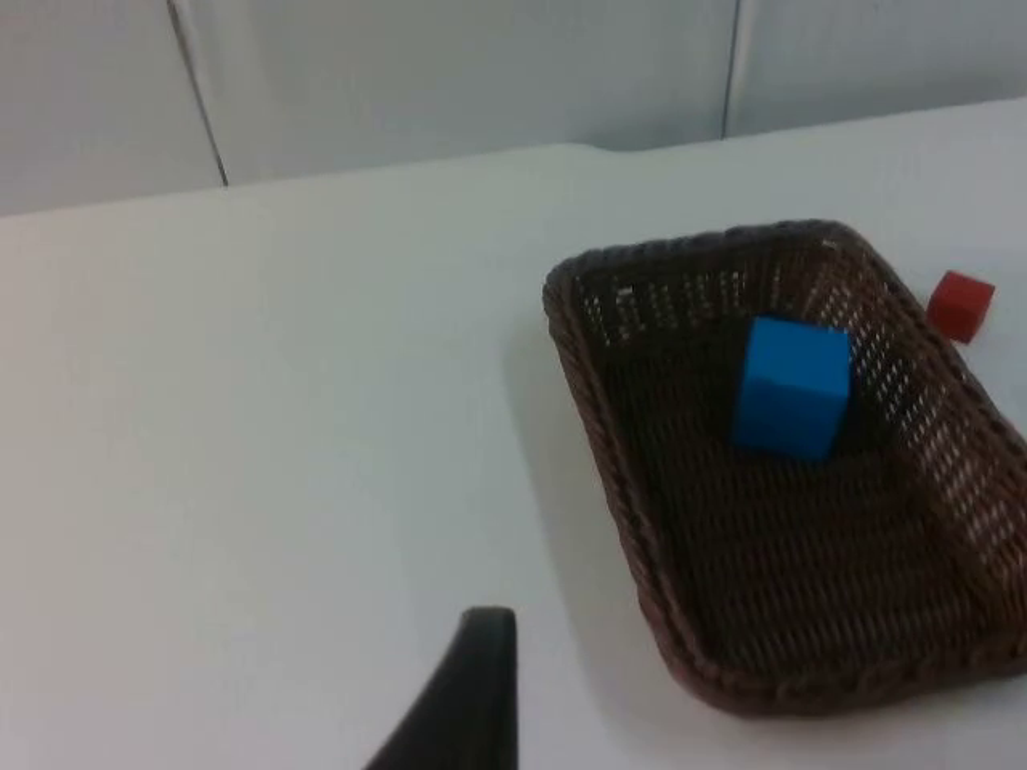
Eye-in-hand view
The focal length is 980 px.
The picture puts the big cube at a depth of 48.8 centimetres.
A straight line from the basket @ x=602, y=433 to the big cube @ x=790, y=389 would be 10.0 centimetres long.
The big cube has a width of 5.1 centimetres.
